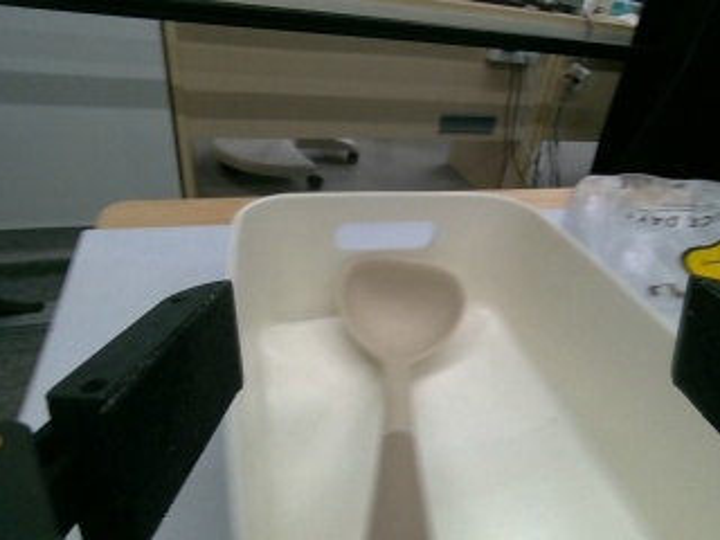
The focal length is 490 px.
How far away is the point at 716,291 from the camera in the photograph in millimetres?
81

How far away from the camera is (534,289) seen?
325 mm

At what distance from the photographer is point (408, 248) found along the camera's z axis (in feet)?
1.131

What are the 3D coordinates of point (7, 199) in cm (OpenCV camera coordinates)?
(-90.2, -18.3, 133.1)

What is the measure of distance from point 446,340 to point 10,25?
1.282 m

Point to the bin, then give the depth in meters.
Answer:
(556, 241), 0.302 meters

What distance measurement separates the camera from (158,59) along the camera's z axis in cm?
122.6

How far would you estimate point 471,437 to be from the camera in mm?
276

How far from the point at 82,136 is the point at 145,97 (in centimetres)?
18.6

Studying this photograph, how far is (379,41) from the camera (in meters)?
1.377

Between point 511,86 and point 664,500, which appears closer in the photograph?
point 664,500

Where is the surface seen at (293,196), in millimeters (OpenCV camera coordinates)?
(-40, -45, 303)

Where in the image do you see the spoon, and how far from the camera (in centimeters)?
[399, 309], 33.8 centimeters

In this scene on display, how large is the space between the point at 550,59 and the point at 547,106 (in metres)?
0.159

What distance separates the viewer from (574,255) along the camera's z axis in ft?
0.946

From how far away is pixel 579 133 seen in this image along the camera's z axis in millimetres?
1709

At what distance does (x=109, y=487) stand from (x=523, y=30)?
4.740 feet

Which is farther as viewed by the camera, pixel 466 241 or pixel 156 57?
pixel 156 57

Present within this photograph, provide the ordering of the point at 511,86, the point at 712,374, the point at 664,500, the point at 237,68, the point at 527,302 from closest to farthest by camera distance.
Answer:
the point at 712,374
the point at 664,500
the point at 527,302
the point at 237,68
the point at 511,86
